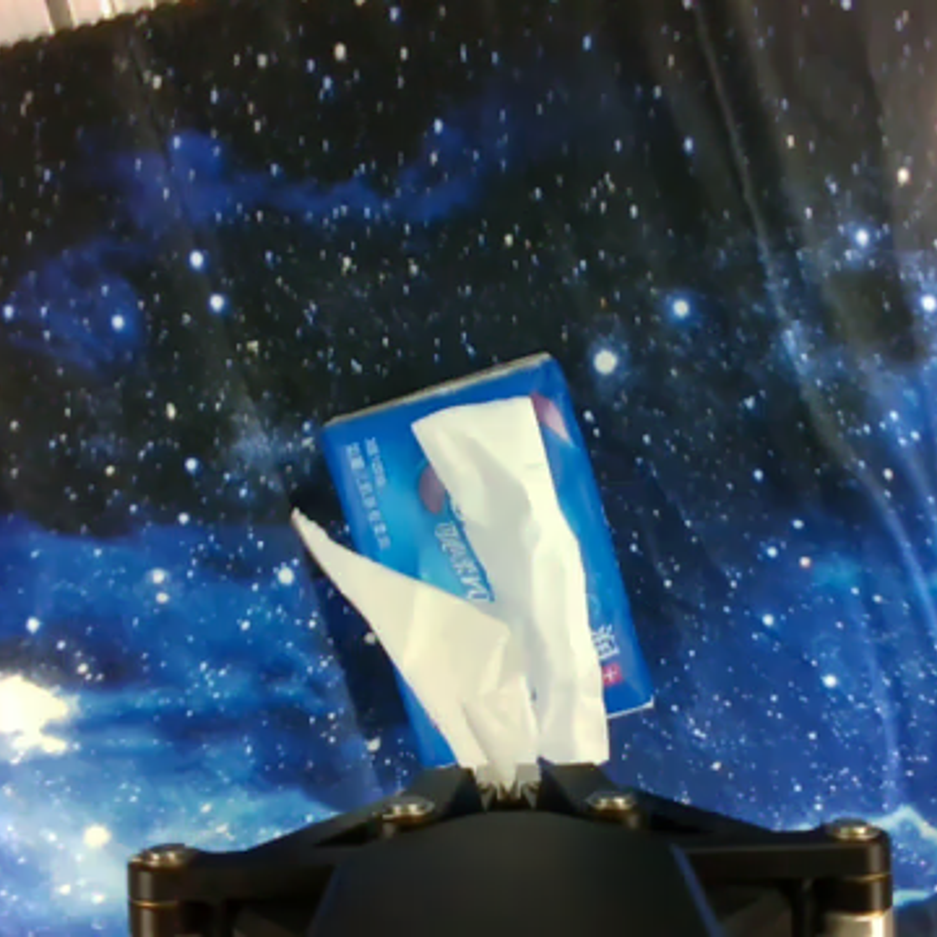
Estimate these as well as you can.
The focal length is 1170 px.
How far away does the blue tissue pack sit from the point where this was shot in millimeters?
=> 431
